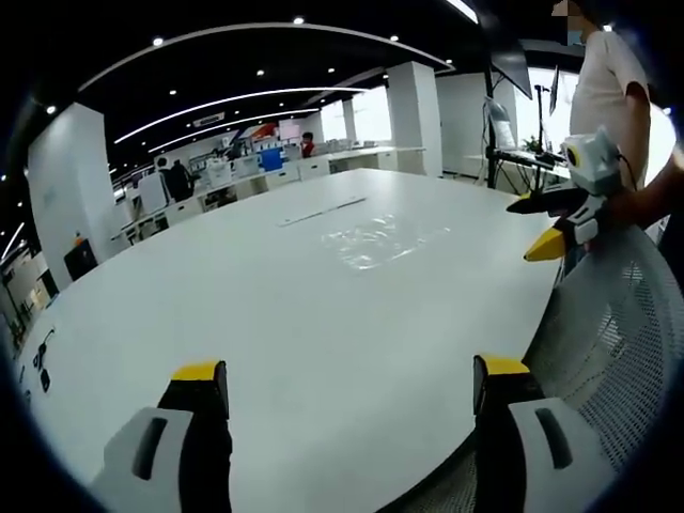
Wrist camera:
Q: Which lies at a shorter distance from the camera: the point at [305, 284] or the point at [426, 72]?
A: the point at [305, 284]
Q: how far is the point at [174, 148] from the point at [305, 284] in real life
(Unit: cm) No need to be exact.
A: 739 centimeters
Q: What distance is there between the point at [456, 376] and the point at [191, 212]? (Unit: cm) No need to be exact.
A: 249 centimeters
Q: What depth does the camera see the point at [246, 378] at? (Unit: cm) No need to be exact.
A: 20 centimeters
Q: What depth does the camera see the point at [456, 376] at? (Unit: cm) No need to be exact.
A: 18 centimeters
Q: Distance of the point at [174, 148] from the lens? (Unit: cm) No need to be exact.
A: 457 centimeters
Q: Who's closer to the camera, the point at [466, 361] or the point at [191, 212]?
A: the point at [466, 361]
Q: Say how far the point at [246, 378] is from the point at [466, 361]. (Unit: cm) No need to be exact.
A: 23 centimeters
